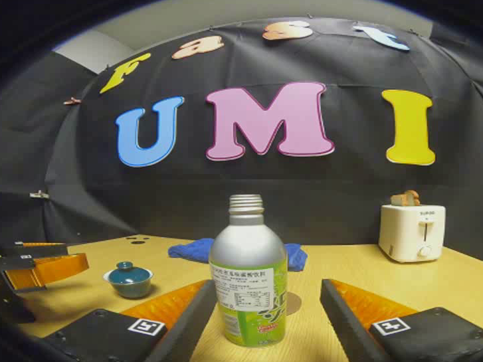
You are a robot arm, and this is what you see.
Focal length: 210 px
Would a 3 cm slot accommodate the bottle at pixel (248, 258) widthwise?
No
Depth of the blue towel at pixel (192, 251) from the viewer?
~47.4 cm
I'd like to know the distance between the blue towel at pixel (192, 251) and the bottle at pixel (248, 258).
~37.5 cm
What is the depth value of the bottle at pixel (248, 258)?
~14.9 cm
